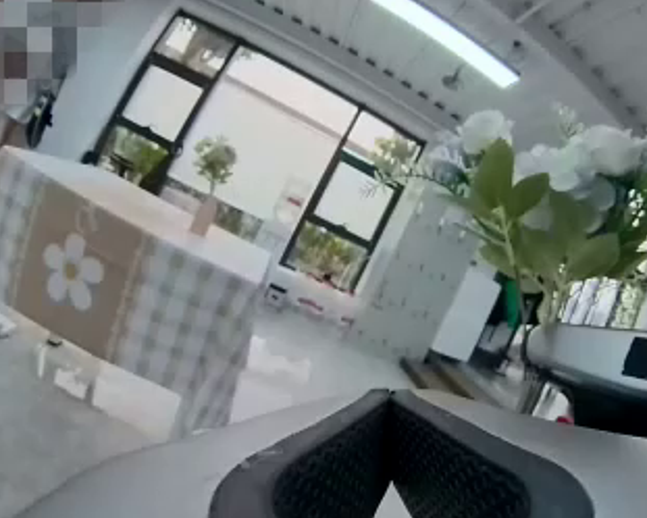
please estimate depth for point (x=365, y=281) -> 12 feet
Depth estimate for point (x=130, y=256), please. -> 2 feet
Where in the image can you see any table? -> (x=94, y=279)
